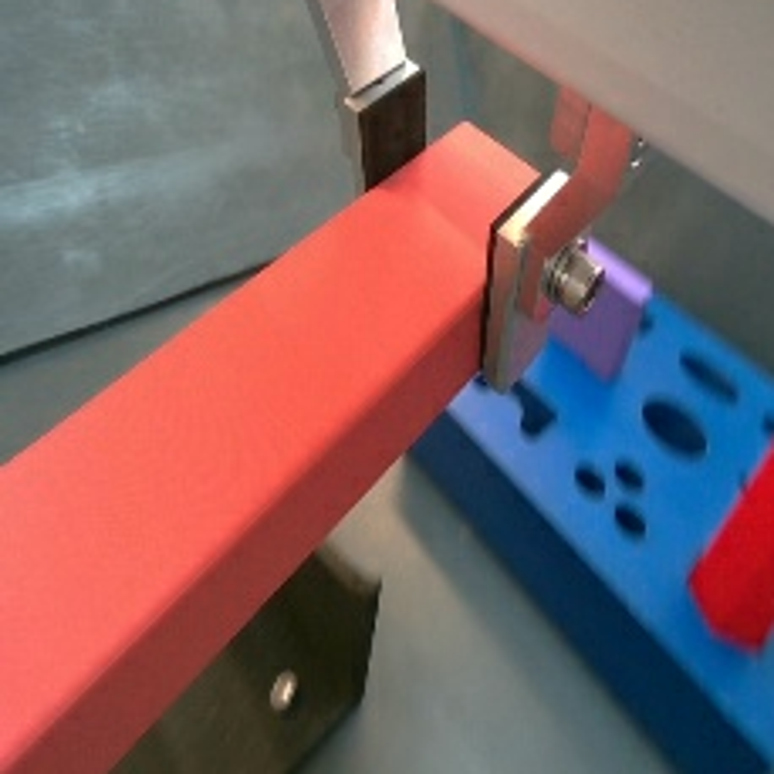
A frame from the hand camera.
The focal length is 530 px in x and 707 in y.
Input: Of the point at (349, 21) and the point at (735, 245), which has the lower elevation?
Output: The point at (735, 245) is lower.
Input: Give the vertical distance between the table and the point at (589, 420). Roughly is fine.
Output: Its height is 49 millimeters.
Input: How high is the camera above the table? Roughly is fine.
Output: The camera is at 255 millimeters.
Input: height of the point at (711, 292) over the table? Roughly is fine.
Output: It's 35 millimeters up.
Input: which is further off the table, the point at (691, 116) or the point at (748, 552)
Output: The point at (691, 116) is higher.
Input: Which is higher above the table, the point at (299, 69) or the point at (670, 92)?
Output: It's the point at (670, 92).
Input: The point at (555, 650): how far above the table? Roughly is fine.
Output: It's 0 millimeters up.
